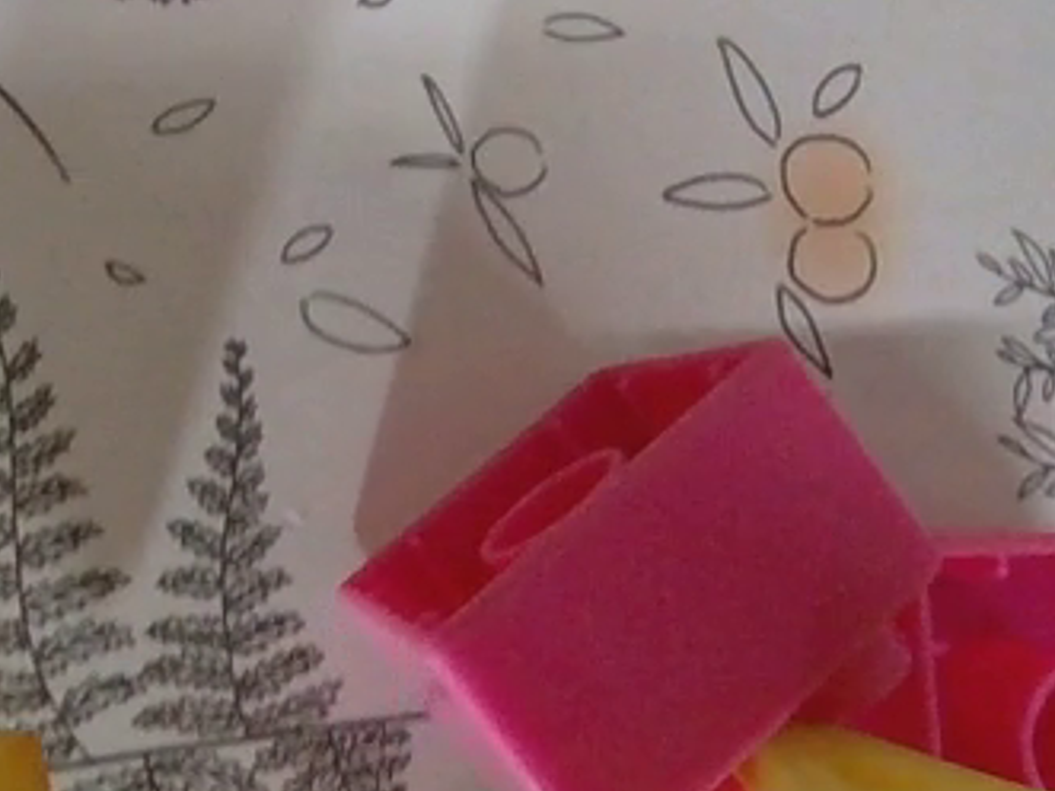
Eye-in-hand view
Q1. I'd like to know the width of the tilted magenta-pink lego at (x=651, y=585).
A1. I'd estimate 3.1 cm.

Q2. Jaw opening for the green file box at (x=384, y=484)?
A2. I can't find the green file box in this picture.

